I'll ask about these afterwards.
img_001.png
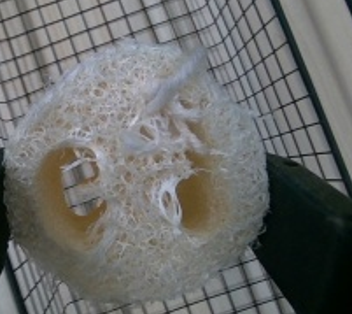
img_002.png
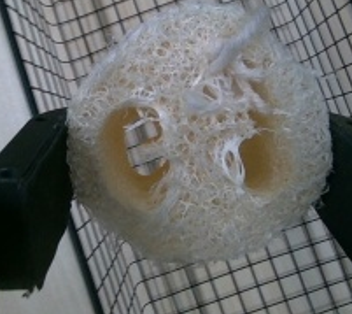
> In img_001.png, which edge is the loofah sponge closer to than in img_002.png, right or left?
left
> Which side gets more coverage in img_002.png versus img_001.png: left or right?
left
